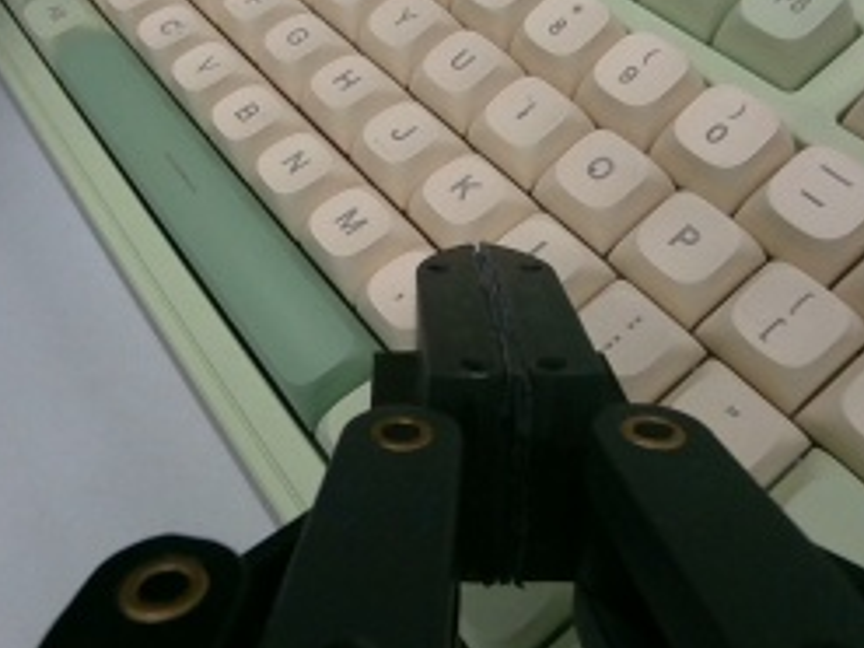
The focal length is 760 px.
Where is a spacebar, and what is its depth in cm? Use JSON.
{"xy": [313, 345], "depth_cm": 12.7}
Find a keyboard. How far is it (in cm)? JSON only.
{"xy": [365, 54], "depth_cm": 16.7}
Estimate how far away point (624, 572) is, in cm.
6.3
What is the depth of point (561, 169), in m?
0.132
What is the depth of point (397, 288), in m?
0.128
